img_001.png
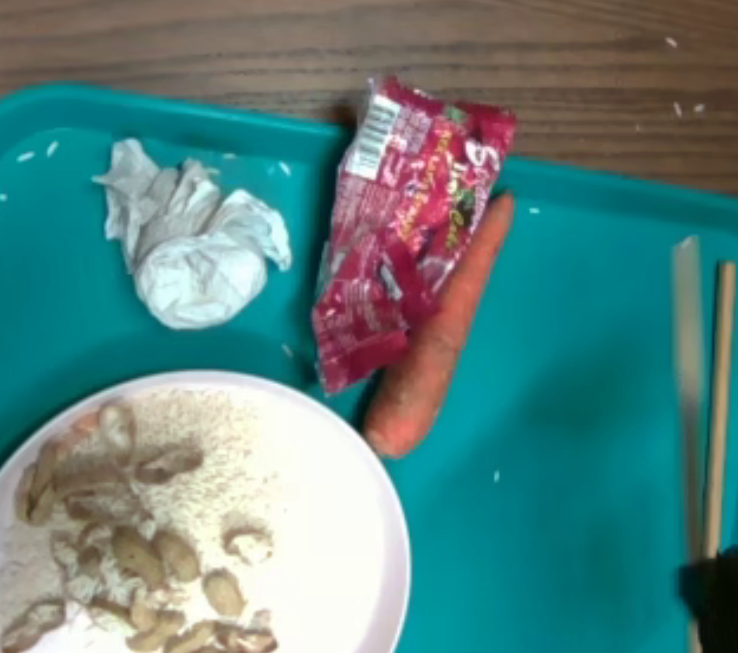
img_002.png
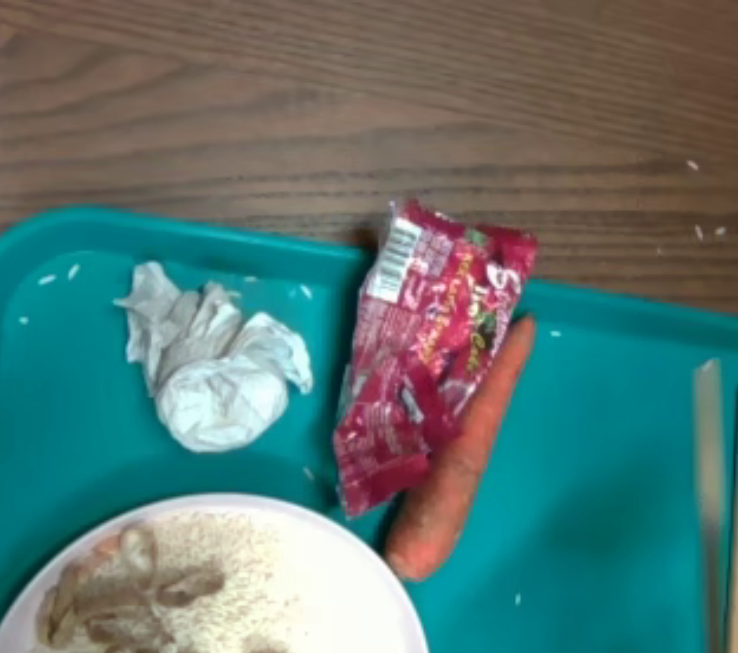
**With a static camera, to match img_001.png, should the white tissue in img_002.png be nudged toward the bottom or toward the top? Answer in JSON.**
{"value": "toward the top"}

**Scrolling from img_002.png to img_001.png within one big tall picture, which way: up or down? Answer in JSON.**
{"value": "down"}

